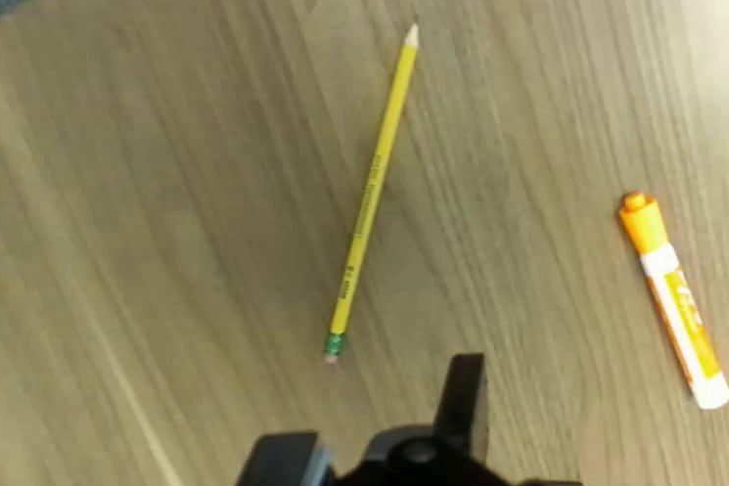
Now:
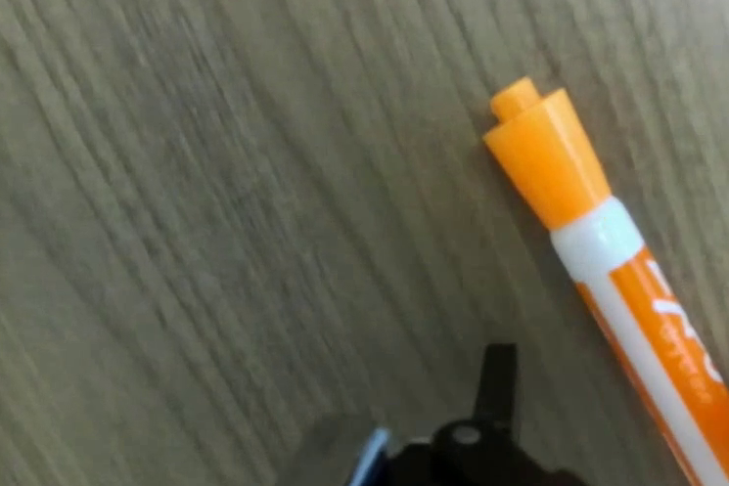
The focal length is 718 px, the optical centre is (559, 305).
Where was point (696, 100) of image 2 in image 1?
[708, 206]
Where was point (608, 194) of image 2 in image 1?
[666, 241]
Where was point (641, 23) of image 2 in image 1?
[690, 174]
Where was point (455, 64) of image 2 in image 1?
[609, 178]
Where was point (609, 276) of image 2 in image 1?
[662, 276]
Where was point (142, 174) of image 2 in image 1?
[463, 205]
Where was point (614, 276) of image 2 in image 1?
[664, 276]
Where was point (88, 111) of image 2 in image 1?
[445, 176]
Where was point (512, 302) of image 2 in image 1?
[616, 279]
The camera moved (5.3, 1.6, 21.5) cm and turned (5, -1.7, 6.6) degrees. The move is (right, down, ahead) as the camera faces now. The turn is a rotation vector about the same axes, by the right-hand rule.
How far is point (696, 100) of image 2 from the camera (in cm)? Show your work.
Match in image 1: (708, 206)
Lens distortion: small
Without the rotation = (708, 206) rotated by (-5, 1.7, -6.6) degrees = (720, 251)
Disparity in y = 251 − 100 = 151 px
Pixels from centre = 251 − 305 = -54 px
Depth = (focal length × move down − pixels from centre × move ahead) ÷ disparity = (718 × 1.6 − (-54) × 21.5) ÷ 151 = (1148.8 − (-1161)) ÷ 151 = 2309.8 ÷ 151 = 15.3 cm
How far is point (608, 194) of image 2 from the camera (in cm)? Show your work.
Match in image 1: (666, 241)
Lens distortion: small
Without the rotation = (666, 241) rotated by (-5, 1.7, -6.6) degrees = (683, 290)
Disparity in y = 290 − 194 = 96 px
Pixels from centre = 290 − 305 = -15 px
Depth = (focal length × move down − pixels from centre × move ahead) ÷ disparity = (718 × 1.6 − (-15) × 21.5) ÷ 96 = (1148.8 − (-322.5)) ÷ 96 = 1471.3 ÷ 96 = 15.3 cm
